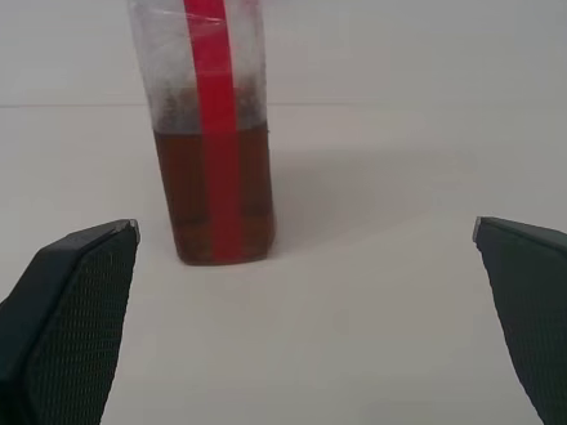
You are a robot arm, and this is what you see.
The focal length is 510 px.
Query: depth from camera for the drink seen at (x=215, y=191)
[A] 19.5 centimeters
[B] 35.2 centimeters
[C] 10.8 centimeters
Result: A
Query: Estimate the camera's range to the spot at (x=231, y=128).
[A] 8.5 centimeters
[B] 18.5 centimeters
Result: B
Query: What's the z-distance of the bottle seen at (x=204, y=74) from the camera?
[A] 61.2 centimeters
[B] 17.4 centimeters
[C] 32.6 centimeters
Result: B
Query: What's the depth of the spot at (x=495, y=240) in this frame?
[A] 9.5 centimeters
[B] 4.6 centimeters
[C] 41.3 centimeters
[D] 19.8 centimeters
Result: A
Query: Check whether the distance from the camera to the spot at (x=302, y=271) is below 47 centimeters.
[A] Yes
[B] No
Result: A
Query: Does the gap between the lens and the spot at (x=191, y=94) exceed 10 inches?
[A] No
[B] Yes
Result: A
